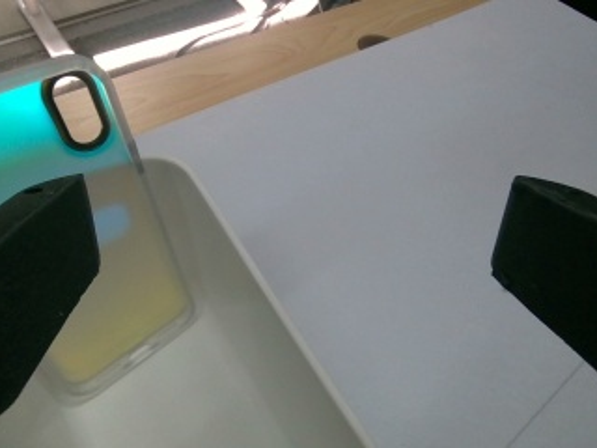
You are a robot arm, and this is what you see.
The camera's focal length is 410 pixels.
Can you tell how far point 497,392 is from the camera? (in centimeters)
23.2
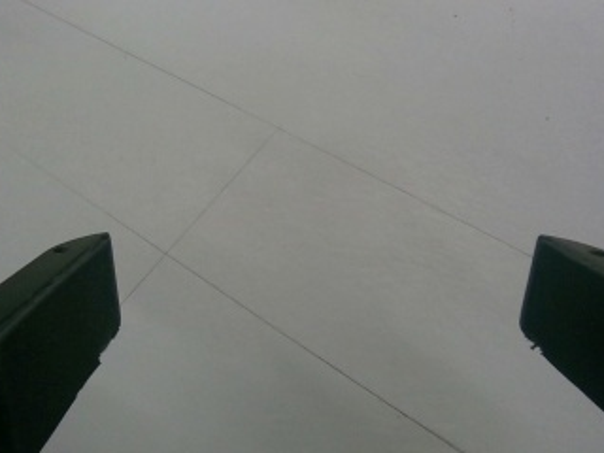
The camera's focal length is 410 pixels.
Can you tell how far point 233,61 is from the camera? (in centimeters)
25.3
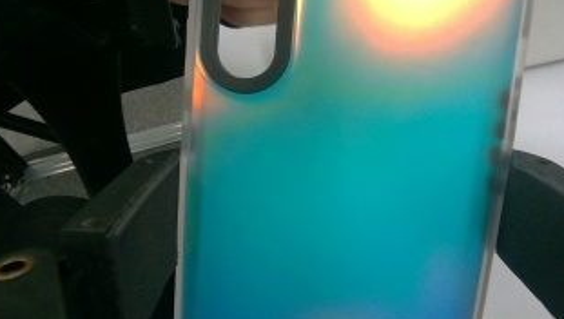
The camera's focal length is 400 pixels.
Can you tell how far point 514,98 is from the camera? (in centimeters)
7.4
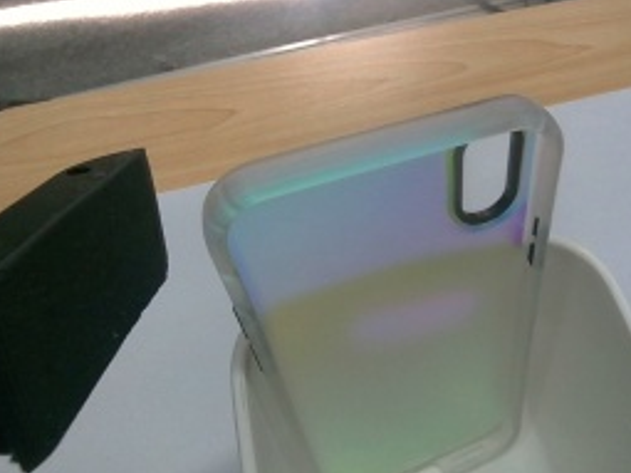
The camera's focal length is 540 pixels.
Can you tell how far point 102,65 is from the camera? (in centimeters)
126.8
